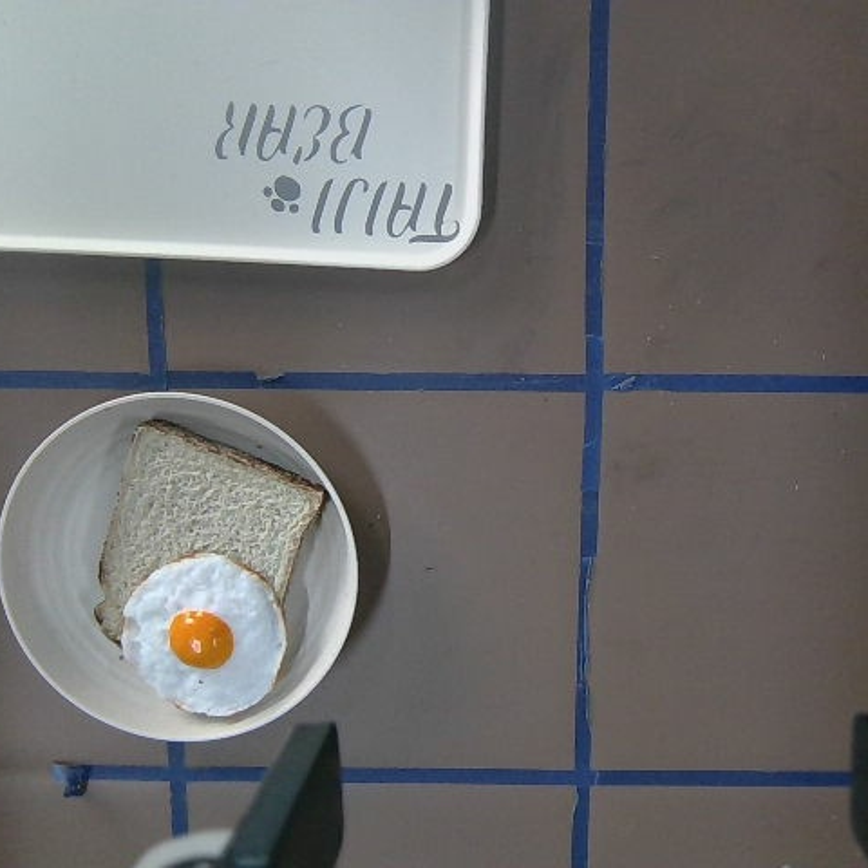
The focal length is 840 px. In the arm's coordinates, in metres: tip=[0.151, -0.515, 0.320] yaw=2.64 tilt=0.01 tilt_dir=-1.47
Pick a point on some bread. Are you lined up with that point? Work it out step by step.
Bread: at (196, 496)
Going straight down, the gripper lands at: (555, 489)
Gap right in the image ≈ -0.198 m
Gap up in the image ≈ 0.003 m
Image right, in the arm's axes = (cos(yaw), sin(yaw)) = (cos(2.64), sin(2.64)) = (-0.877, 0.481)
Image up, in the arm's axes = (-sin(yaw), cos(yaw)) = (-0.481, -0.877)
Move = gap right × image right + gap up × image up = -0.198 × (-0.877, 0.481) + 0.003 × (-0.481, -0.877) = (0.172, -0.098) m
New position = tip + move = (0.151, -0.515) + (0.172, -0.098) = (0.323, -0.613) m
Distance to move = √(0.172² + (-0.098)²) = 0.198 m
Lined up (within 0.02 m)? 0.198 ≥ 0.02, so no
